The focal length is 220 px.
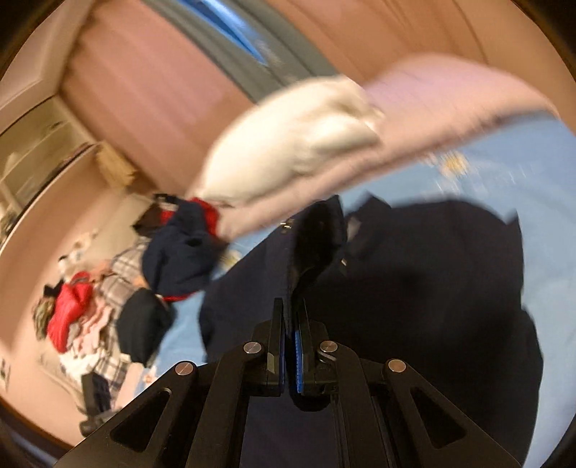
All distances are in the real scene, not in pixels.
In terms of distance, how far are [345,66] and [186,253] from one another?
93.1 cm

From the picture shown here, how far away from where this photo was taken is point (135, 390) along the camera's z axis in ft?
1.511

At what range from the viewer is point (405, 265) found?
27.1cm

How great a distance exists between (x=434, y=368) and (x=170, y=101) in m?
1.304

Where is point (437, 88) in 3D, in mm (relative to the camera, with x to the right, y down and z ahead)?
(366, -388, 344)

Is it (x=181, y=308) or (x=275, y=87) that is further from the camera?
(x=275, y=87)

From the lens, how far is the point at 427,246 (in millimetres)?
266

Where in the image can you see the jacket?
[432,288]

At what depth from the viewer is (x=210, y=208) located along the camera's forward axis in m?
0.609

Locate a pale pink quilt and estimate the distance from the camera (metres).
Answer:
(449, 93), 0.313 metres

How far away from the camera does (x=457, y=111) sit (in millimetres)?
304

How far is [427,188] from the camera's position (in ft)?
1.069

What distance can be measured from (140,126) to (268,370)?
4.492ft

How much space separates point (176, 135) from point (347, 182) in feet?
3.263

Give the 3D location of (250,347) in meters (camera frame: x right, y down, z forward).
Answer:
(-0.015, 0.039, 0.079)

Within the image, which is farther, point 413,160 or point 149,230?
point 149,230

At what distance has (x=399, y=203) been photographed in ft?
1.146

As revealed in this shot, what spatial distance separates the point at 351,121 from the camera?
39.7 cm

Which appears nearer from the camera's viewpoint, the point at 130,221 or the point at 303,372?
the point at 303,372
